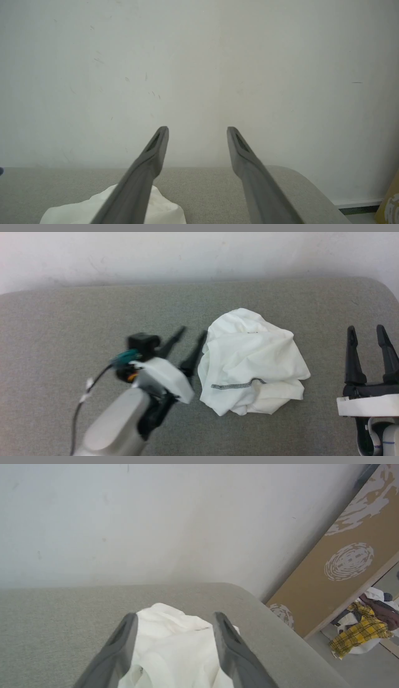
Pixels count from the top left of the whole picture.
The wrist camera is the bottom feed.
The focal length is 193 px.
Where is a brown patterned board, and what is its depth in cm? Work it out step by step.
Pixel: (354, 556)
Endpoints: (335, 520), (391, 566)
Size in the image = sqrt((391 - 335)^2 + (566 - 520)^2) = 72 px
Physical size ≈ 26.0 cm
Depth = focal length * physical size / size in the image = 193 * 26.0 / 72 = 69.7 cm
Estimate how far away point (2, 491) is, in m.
0.293
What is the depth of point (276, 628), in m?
0.478
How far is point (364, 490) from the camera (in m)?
0.676
